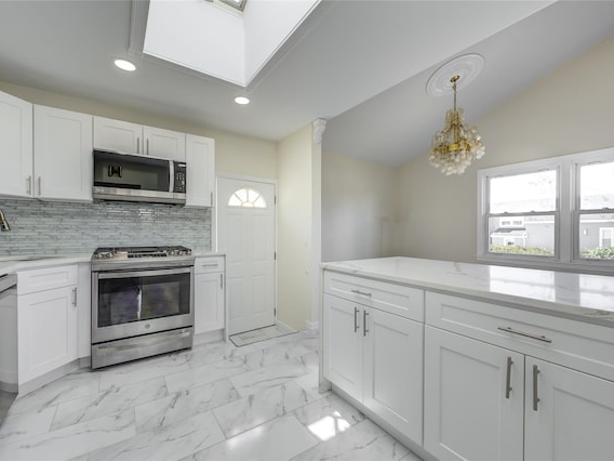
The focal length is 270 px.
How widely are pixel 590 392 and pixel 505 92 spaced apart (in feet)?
13.6

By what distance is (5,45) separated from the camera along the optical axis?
1.89 meters

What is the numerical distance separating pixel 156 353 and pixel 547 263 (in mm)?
4786

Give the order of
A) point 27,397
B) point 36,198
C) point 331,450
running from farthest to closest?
point 36,198 > point 27,397 > point 331,450

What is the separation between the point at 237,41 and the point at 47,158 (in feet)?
6.33

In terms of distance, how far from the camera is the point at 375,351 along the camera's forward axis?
5.27ft

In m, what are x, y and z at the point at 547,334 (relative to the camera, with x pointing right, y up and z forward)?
(0.86, -0.37, 0.97)

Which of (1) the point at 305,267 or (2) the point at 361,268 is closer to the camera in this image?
(2) the point at 361,268

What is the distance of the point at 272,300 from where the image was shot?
373 centimetres

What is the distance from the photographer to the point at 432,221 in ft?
15.5

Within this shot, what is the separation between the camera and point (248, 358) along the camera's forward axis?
259 cm

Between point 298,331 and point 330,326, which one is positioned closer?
point 330,326

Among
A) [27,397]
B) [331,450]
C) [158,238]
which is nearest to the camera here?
[331,450]

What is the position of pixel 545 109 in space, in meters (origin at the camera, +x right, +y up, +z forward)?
(3.14, 1.59, 3.56)

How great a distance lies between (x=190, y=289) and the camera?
273 centimetres

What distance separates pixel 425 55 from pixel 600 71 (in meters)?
2.72

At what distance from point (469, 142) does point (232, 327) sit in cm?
336

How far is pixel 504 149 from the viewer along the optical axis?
395 cm

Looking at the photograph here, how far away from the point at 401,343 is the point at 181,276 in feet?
7.07

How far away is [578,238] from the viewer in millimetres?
3374

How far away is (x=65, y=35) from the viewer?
1800 mm

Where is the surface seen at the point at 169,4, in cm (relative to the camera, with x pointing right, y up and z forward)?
(-106, 173, 205)

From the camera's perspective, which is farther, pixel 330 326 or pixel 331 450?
pixel 330 326
